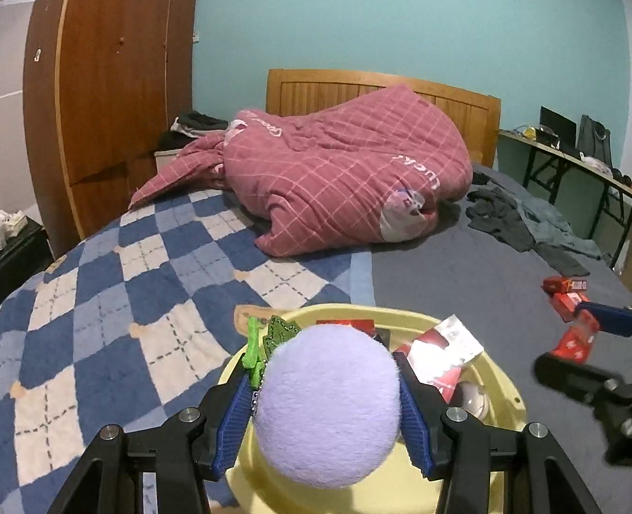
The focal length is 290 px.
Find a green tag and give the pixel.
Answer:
[267, 344]

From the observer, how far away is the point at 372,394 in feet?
0.28

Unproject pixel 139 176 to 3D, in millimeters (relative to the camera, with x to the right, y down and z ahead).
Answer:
(-1088, -523, 1523)

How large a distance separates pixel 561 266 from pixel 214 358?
2.589ft

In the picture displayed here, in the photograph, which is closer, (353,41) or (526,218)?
(526,218)

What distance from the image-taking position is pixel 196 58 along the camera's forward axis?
1747 millimetres

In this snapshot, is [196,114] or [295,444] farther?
[196,114]

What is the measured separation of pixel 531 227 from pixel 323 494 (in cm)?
85.1

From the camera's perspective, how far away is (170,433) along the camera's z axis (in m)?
0.06

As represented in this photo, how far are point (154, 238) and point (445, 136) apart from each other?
790 mm

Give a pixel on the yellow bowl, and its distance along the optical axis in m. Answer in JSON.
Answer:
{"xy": [504, 387], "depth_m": 0.264}

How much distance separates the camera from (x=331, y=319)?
1.206 ft

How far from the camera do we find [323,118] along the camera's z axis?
831 millimetres

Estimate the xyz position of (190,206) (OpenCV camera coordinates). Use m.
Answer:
(-0.372, -0.157, 0.807)

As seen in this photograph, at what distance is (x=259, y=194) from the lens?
0.59m

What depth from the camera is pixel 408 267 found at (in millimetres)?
554

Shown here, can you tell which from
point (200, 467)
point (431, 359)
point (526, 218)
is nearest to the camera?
point (200, 467)

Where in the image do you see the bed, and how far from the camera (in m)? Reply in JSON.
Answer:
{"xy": [85, 321], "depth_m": 0.363}

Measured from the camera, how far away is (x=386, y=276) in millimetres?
524

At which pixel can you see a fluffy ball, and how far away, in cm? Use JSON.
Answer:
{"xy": [327, 405], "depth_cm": 8.3}

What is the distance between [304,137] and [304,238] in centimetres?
40.3
